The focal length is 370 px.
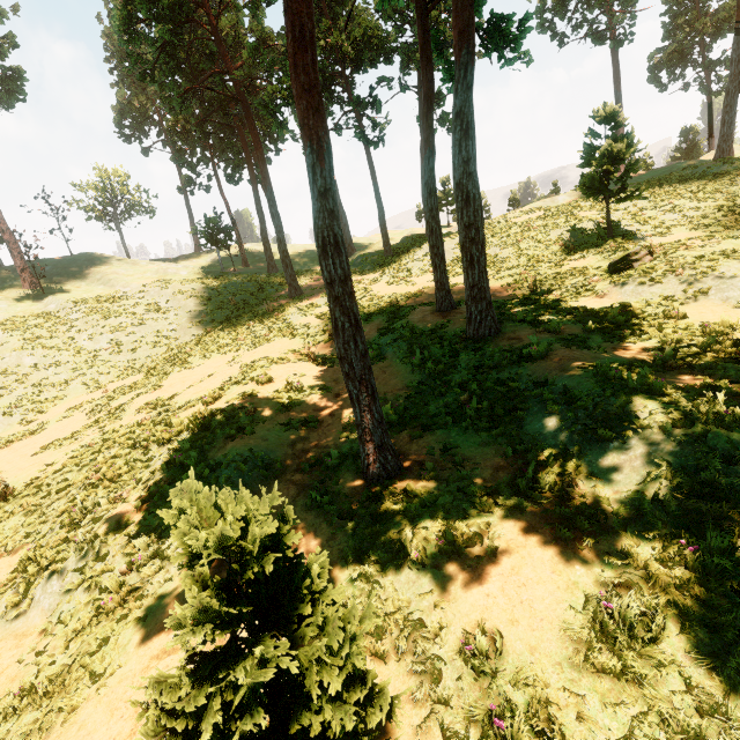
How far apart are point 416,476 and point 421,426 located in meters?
1.97

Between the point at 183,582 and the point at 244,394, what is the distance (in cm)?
1038

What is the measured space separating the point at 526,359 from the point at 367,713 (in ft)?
26.8

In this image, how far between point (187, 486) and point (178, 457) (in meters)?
8.37

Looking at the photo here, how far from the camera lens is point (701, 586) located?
4117mm

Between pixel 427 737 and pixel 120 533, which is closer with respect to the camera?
pixel 427 737

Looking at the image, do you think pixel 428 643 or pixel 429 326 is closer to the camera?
pixel 428 643

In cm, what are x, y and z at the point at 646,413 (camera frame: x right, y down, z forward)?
(460, 72, 614)

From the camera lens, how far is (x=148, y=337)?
89.5ft

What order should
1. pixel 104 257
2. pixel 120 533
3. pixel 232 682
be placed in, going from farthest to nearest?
pixel 104 257 → pixel 120 533 → pixel 232 682

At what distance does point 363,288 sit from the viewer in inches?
956

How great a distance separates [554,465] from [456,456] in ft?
5.95

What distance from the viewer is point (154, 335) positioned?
2747 cm

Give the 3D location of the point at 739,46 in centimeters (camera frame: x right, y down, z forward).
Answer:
(2412, -2110, 2416)

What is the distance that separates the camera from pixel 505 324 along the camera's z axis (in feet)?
40.6

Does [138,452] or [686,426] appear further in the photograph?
[138,452]

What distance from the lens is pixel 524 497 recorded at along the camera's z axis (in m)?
6.02

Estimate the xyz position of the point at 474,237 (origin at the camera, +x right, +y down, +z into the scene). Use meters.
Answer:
(3.16, -3.99, 11.16)

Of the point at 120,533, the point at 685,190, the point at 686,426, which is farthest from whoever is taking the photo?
the point at 685,190

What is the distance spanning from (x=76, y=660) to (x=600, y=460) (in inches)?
351

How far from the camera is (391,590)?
17.1 ft

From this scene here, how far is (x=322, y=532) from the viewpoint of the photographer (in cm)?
673

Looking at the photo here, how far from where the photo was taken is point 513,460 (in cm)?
686
